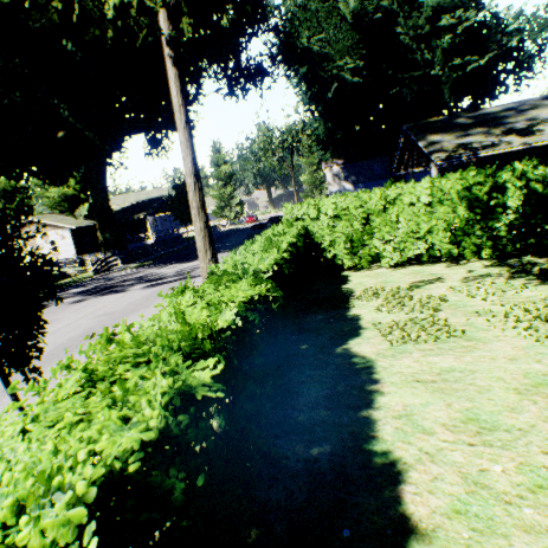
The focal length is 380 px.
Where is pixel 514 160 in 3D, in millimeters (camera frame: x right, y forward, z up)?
(12882, 21542, 6072)

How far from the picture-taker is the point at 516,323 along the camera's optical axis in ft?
25.4

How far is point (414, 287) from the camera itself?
11563 mm

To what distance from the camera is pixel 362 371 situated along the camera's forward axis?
268 inches

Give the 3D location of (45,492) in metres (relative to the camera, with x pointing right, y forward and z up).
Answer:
(-0.91, 1.41, -0.87)

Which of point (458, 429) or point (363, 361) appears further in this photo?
point (363, 361)

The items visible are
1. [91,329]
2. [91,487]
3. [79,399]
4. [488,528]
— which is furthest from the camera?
[91,329]

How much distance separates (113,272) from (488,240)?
25.4 m

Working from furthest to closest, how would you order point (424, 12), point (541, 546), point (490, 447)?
point (424, 12) → point (490, 447) → point (541, 546)

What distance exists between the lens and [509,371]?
19.9 ft

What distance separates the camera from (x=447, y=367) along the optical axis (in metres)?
6.48

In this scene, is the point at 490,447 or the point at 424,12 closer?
the point at 490,447

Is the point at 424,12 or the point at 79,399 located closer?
the point at 79,399

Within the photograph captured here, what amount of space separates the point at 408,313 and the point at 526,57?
41.6m

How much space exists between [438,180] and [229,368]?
12697 millimetres

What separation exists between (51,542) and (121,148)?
110ft

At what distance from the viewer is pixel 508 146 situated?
613 inches

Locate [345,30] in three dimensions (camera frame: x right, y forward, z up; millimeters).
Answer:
(6514, 36960, 22772)

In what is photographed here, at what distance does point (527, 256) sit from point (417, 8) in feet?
114

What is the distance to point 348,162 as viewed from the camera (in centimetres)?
5989

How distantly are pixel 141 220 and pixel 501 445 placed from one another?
201ft

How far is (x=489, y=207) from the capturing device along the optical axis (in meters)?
12.6

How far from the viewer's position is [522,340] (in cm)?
705
